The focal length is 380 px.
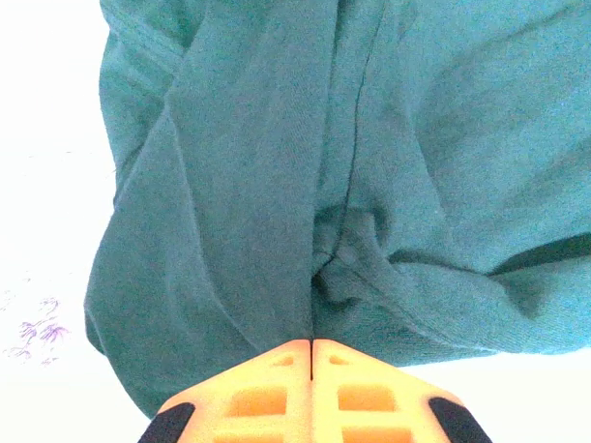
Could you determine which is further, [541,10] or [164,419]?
[541,10]

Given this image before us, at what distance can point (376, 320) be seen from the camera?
0.491 ft

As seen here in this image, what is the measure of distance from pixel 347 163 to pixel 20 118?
0.172 metres

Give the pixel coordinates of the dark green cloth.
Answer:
[281,181]

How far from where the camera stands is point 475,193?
162 millimetres

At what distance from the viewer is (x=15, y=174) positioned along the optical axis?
7.61 inches

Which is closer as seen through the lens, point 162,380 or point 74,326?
point 162,380

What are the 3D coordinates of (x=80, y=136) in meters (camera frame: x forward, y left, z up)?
(0.196, 0.111, 0.044)

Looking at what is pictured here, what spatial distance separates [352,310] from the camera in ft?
0.491

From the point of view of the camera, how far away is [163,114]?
6.56 inches

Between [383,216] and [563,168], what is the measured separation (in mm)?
84

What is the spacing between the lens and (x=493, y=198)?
0.162 metres

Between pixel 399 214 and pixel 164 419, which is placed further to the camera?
pixel 399 214

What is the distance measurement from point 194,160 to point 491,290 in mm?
135

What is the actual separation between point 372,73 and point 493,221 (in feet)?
0.273

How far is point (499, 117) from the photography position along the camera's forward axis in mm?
166

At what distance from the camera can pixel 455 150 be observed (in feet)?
0.539

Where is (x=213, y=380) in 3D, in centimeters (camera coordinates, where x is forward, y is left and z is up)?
(7.2, 1.6, -3.0)
